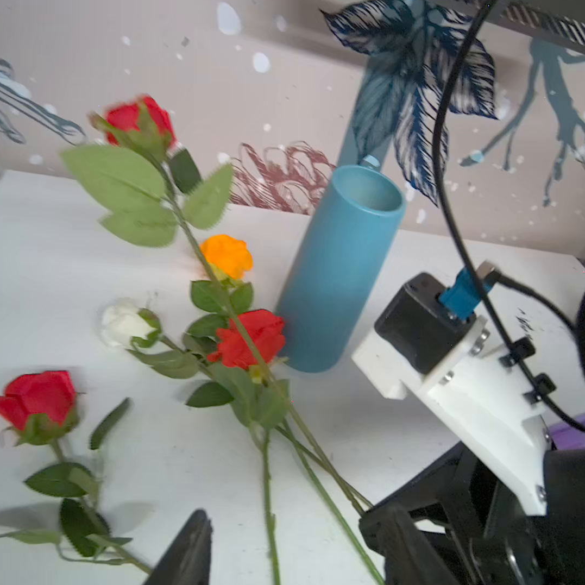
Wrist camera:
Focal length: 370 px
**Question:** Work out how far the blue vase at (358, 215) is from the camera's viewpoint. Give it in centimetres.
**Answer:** 30.3 centimetres.

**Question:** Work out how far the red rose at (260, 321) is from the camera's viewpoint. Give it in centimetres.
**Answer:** 37.9 centimetres.

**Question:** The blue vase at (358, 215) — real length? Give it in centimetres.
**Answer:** 21.8 centimetres.

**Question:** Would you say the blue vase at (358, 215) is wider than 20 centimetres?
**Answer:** No.

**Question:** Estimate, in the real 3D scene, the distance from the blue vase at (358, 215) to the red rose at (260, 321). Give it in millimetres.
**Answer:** 143 millimetres.

